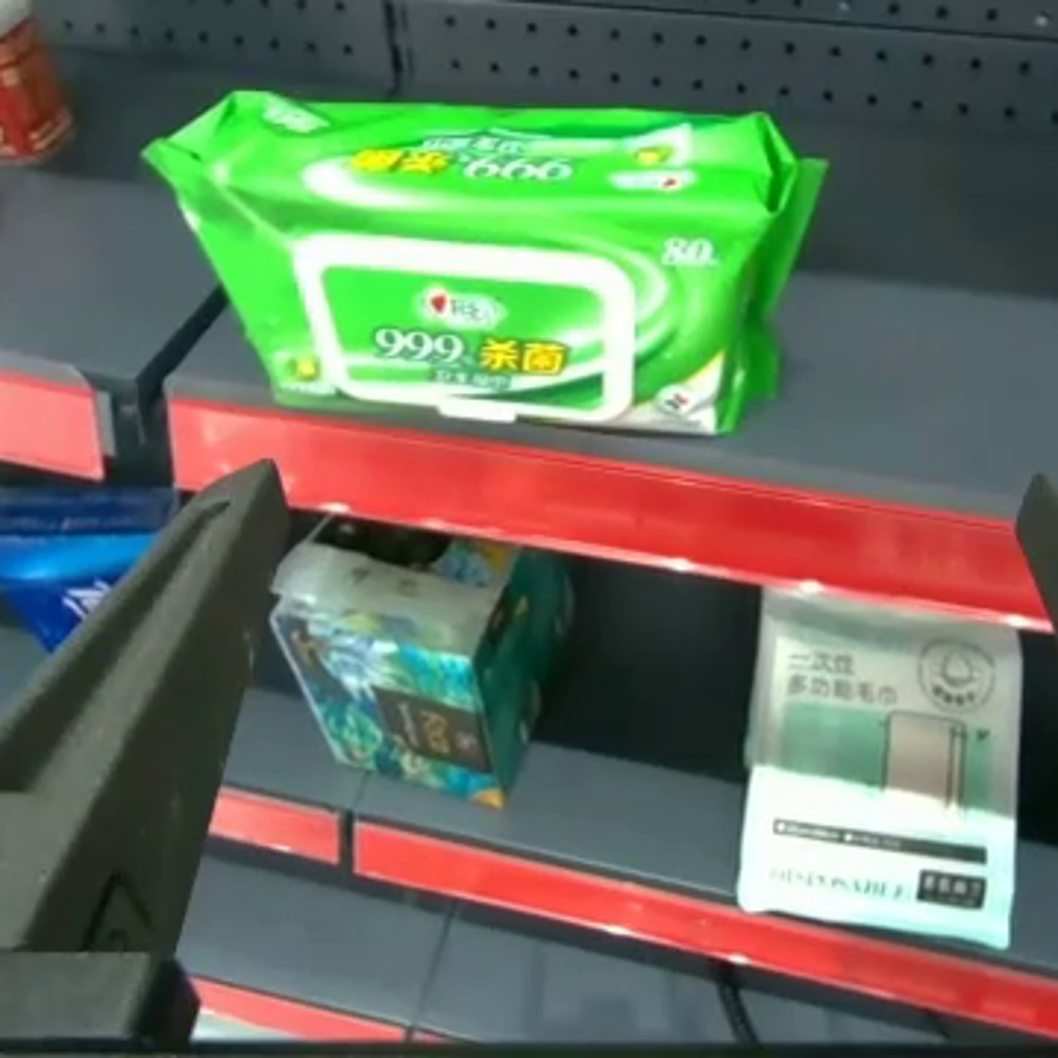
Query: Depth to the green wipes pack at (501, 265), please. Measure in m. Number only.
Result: 0.303
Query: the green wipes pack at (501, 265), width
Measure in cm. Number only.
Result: 10.4
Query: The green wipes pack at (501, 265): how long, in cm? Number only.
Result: 19.7
